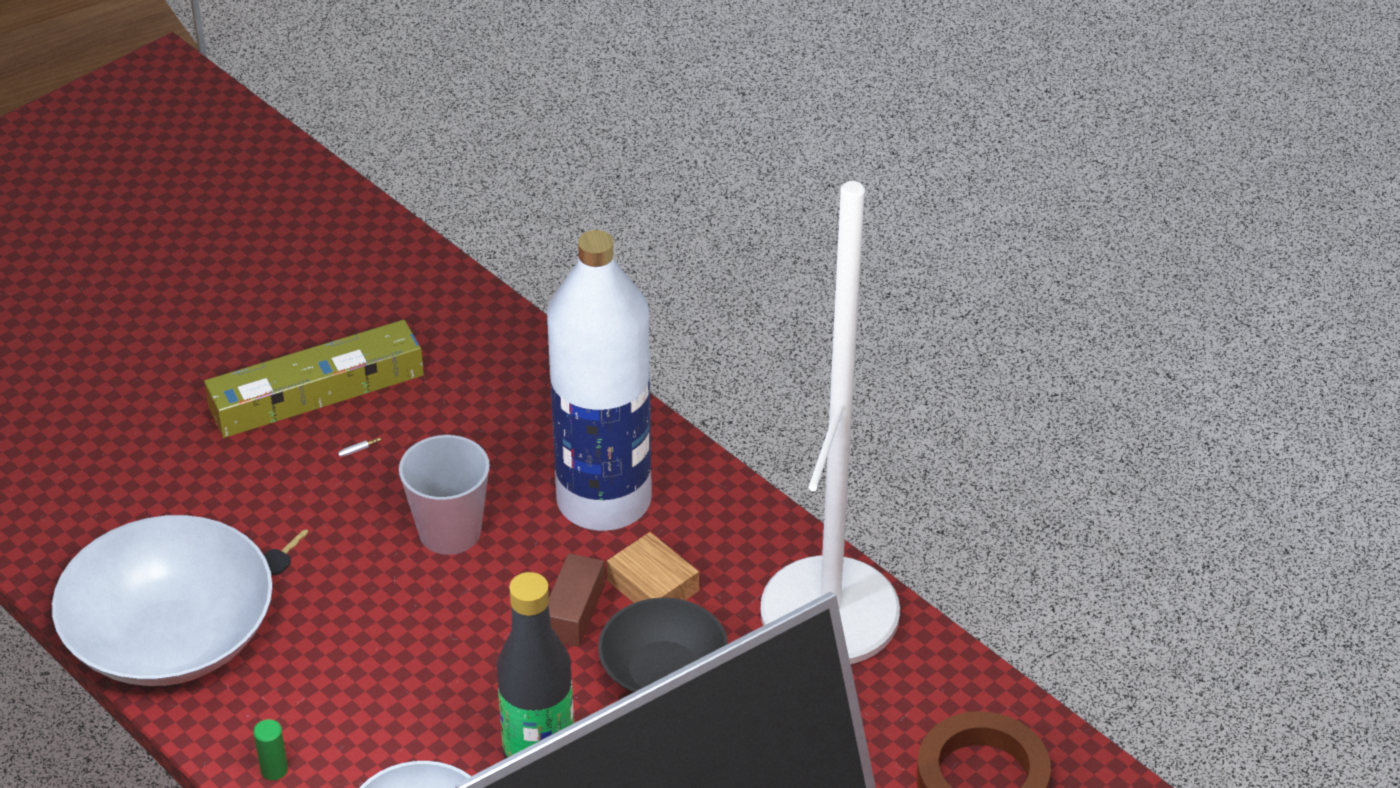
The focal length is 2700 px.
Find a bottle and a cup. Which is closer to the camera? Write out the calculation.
Bottle: at (532, 670), depth ≈ 214.7 cm
Cup: at (446, 491), depth ≈ 247.2 cm
Compare the depths: 214.7 < 247.2
Answer: bottle
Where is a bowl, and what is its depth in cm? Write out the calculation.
Location: (162, 599)
Endpoints: (53, 616), (271, 585)
Span in the image = √((271 − 53)² + (616 − 585)²) = 220 px
Actual span ≈ 18.8 cm
Depth = focal length × actual span / span in the image = 2700 × 18.8 / 220 = 230.7 cm
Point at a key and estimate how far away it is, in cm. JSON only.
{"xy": [282, 557], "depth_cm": 244.1}
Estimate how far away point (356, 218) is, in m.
2.784
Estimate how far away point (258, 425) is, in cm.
256.3
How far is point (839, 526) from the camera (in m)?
2.305
